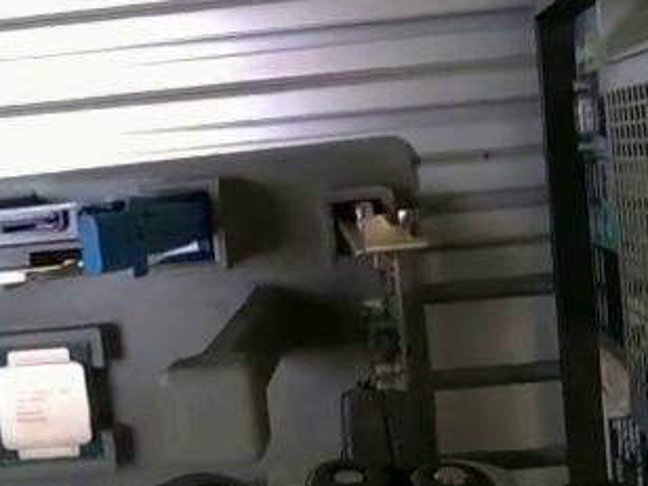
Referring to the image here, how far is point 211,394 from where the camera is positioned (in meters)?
0.236

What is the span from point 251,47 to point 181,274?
4.25 inches

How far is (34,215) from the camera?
8.87 inches

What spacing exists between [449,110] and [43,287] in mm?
203

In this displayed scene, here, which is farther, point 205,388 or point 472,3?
point 472,3

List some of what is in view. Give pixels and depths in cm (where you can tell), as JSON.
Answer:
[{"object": "chip", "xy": [47, 402], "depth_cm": 37.1}, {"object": "holder", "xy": [257, 350]}, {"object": "gpu", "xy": [383, 308]}]

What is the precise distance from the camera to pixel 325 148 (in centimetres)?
36.9

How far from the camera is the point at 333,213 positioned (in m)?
0.335

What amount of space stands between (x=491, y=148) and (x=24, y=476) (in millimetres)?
262

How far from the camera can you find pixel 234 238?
349 mm

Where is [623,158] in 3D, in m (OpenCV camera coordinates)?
(0.107, -0.030, 0.293)

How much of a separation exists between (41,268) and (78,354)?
157 millimetres

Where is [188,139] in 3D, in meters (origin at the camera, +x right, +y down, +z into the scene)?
(-0.062, -0.048, 0.378)

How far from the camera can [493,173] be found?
0.371m

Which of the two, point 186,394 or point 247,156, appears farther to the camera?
point 247,156

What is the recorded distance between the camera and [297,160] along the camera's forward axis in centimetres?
36.9

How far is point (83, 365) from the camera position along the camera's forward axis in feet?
1.214
